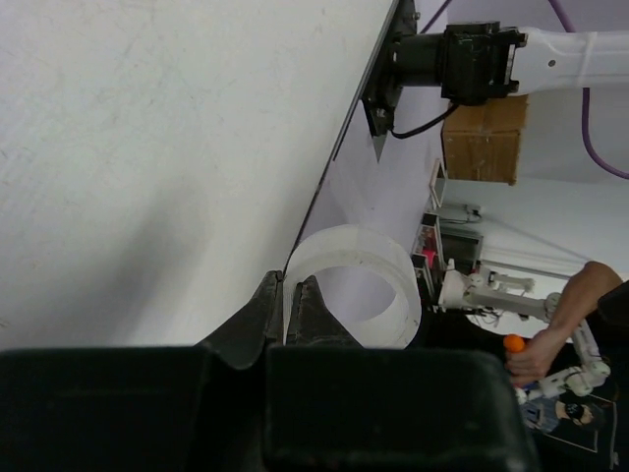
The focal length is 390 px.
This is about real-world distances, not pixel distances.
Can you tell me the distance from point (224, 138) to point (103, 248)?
108 mm

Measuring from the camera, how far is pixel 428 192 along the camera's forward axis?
89.4 cm

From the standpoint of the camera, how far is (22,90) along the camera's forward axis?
0.151 meters

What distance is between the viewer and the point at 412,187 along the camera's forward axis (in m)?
0.745

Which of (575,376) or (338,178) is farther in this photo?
(575,376)

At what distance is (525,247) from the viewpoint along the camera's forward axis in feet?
8.462

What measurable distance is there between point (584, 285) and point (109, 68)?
962mm

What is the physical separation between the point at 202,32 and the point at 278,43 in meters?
0.082

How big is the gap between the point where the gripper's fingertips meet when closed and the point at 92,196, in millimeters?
111

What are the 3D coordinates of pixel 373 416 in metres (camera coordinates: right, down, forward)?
(0.005, 0.014, 0.031)

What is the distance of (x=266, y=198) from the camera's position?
1.036 ft

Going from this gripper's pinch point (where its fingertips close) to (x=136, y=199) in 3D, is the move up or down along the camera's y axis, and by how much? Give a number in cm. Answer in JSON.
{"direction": "up", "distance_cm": 3.9}

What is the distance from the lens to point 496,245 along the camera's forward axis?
2.696 m

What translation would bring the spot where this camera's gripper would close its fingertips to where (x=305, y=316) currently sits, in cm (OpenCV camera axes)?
(0.5, 0.3, -5.1)

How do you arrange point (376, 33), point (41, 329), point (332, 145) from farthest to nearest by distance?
point (376, 33), point (332, 145), point (41, 329)

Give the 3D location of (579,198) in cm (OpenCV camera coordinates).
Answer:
(142.0, -21.7, 199.0)

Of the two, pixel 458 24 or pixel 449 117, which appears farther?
pixel 449 117

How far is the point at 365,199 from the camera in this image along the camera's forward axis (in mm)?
519

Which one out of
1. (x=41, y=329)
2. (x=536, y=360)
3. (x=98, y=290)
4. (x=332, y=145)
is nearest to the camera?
(x=41, y=329)

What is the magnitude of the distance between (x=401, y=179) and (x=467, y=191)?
73.04 inches

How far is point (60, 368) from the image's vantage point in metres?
0.033

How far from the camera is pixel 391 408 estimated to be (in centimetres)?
3.1

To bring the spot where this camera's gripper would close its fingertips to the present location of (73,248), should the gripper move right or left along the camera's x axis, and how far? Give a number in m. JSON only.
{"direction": "left", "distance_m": 0.105}

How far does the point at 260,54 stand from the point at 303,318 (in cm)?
23.8

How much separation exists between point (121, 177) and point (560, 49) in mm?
431

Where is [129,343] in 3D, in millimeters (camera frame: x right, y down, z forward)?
(-102, 59, 219)

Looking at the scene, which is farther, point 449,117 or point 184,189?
point 449,117
